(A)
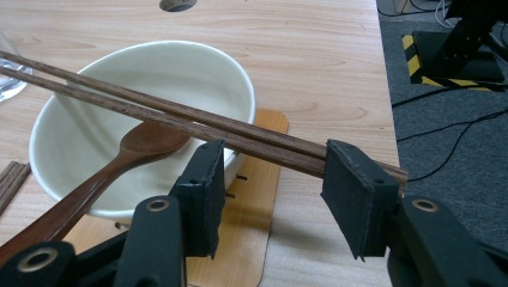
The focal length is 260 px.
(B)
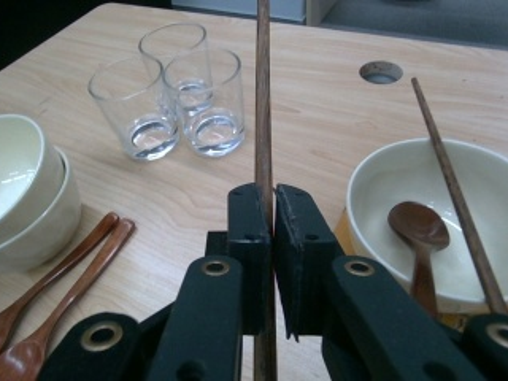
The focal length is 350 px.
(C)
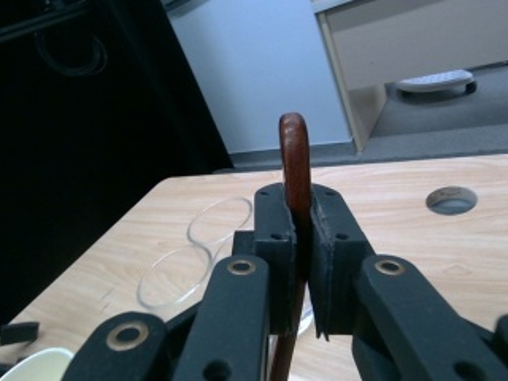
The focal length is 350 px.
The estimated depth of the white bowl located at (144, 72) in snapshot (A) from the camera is 182 millimetres.
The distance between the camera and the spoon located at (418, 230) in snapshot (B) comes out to 244 millimetres.
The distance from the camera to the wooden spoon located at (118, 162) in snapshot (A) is 136 millimetres.
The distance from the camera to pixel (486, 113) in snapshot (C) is 1492 millimetres.
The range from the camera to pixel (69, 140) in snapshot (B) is 404 millimetres.
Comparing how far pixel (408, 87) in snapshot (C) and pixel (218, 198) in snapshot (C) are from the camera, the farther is pixel (408, 87) in snapshot (C).
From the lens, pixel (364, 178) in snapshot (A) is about 73 millimetres away.
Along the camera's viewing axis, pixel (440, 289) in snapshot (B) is 252 millimetres out.
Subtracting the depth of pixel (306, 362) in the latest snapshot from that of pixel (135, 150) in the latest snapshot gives 1353 millimetres.
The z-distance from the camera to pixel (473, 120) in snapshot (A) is 946 millimetres.
